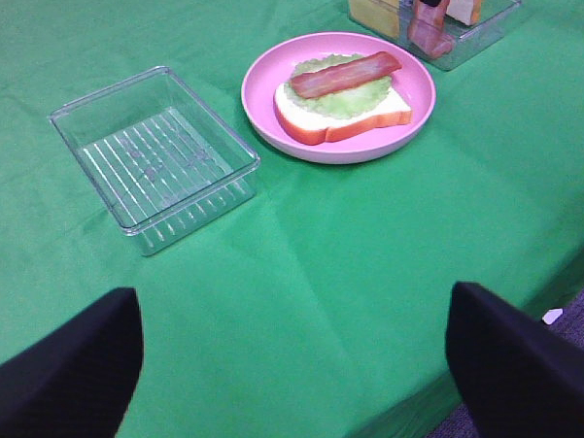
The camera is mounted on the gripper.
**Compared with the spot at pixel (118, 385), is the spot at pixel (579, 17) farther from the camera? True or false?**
True.

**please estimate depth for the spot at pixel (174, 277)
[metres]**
0.414 m.

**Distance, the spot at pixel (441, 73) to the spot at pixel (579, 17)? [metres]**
0.239 m.

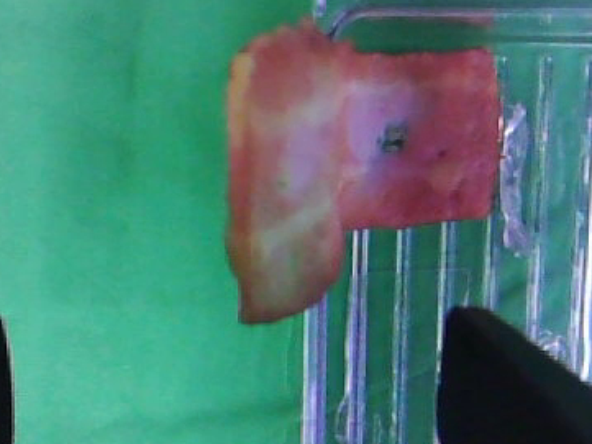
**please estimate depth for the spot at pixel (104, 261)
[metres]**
0.207 m.

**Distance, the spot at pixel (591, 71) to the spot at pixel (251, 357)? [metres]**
0.112 m.

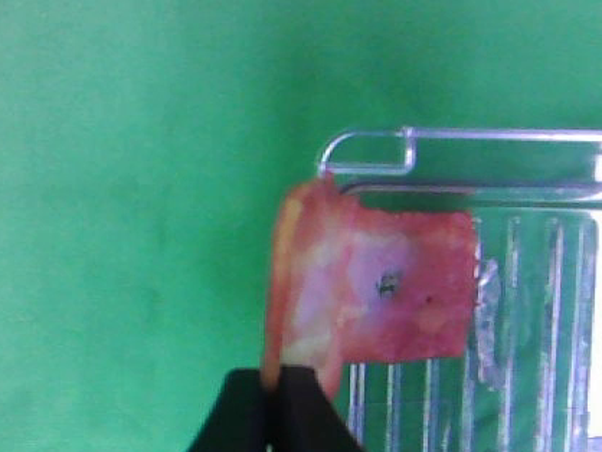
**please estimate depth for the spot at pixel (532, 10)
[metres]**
0.211 m.

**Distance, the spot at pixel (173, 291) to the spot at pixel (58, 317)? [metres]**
0.035 m.

